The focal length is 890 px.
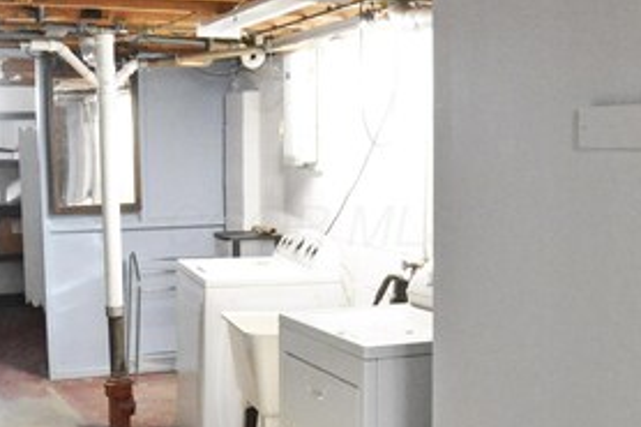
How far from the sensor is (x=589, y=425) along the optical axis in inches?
61.7

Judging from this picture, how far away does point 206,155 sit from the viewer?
20.8ft

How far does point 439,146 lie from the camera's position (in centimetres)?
201

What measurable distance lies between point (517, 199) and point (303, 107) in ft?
10.8

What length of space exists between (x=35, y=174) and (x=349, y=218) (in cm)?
438

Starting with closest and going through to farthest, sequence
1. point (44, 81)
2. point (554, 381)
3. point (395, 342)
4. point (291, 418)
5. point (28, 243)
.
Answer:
point (554, 381) < point (395, 342) < point (291, 418) < point (44, 81) < point (28, 243)

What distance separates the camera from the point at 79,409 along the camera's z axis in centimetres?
526

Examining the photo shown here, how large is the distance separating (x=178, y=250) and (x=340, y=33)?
244cm

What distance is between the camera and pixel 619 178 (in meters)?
1.49

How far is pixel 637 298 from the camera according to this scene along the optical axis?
145 cm

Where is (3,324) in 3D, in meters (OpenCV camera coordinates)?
(-2.85, 1.00, 7.94)

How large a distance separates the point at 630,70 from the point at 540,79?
23cm

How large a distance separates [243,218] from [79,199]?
117 cm

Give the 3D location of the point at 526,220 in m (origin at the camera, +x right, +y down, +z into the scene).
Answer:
(0.40, 0.01, 1.72)

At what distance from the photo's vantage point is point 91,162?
6.20 meters

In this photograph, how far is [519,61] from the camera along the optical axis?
1741mm

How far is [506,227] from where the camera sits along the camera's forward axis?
178 centimetres

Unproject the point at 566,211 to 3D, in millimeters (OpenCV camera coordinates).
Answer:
(446, -4, 1617)

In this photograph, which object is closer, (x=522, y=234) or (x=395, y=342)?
(x=522, y=234)

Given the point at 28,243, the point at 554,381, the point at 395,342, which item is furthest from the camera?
the point at 28,243

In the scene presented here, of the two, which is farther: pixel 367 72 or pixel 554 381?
pixel 367 72

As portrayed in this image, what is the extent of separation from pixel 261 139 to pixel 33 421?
7.39 feet

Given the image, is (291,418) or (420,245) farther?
(420,245)
